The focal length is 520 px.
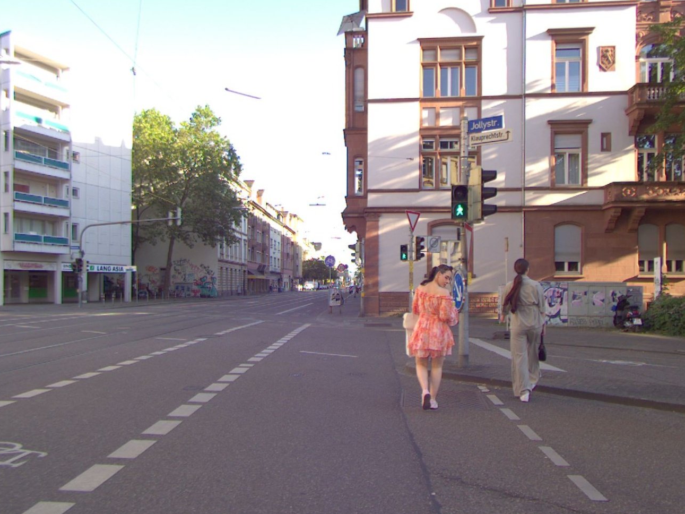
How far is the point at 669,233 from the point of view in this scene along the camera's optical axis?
2409 cm

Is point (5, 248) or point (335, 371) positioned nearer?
point (335, 371)

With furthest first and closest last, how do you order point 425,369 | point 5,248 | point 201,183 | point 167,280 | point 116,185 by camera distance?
point 167,280
point 201,183
point 116,185
point 5,248
point 425,369

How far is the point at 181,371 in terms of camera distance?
8017 mm

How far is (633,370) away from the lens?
9039mm

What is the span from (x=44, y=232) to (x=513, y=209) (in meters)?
32.4

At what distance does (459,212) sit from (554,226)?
57.3 ft

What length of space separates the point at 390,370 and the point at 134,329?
9973 millimetres

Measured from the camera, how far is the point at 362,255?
79.9 ft

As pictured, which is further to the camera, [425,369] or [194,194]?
[194,194]

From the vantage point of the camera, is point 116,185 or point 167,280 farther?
point 167,280

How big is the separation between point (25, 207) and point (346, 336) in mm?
33294

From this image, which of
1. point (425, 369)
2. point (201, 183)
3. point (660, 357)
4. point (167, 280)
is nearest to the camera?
point (425, 369)

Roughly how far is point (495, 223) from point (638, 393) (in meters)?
18.2

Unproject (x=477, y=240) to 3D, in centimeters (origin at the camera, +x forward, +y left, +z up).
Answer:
(2425, -612, 68)

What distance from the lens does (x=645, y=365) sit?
32.4ft

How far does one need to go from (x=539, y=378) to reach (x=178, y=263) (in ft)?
190

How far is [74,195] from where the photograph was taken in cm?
4137

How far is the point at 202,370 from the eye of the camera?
26.7ft

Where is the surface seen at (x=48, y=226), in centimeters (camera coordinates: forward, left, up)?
(3968, 2284, 225)

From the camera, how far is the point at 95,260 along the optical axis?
43029mm

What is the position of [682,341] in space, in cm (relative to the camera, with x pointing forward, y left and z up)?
(1456, -922, -223)

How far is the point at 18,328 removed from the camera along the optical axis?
49.3 ft
